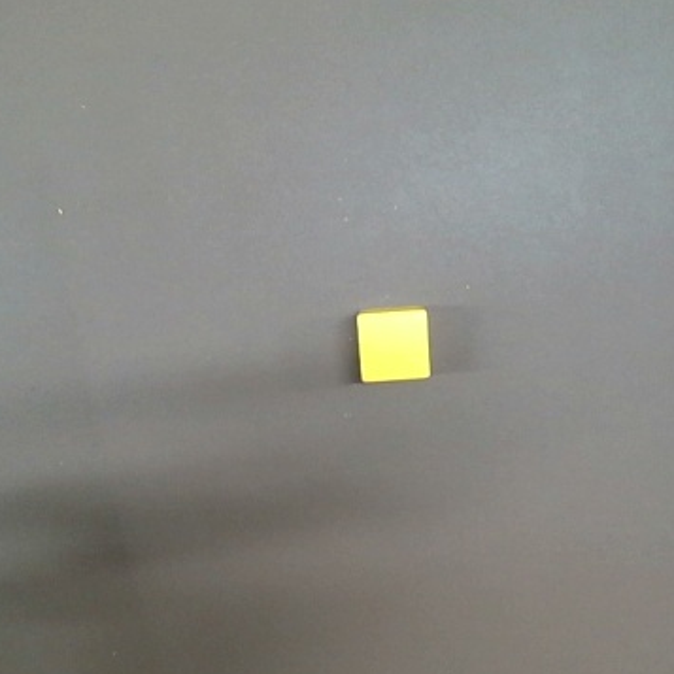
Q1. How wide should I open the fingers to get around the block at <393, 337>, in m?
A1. Roughly 0.052 m.

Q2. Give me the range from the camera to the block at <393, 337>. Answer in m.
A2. The block at <393, 337> sits about 0.547 m away.

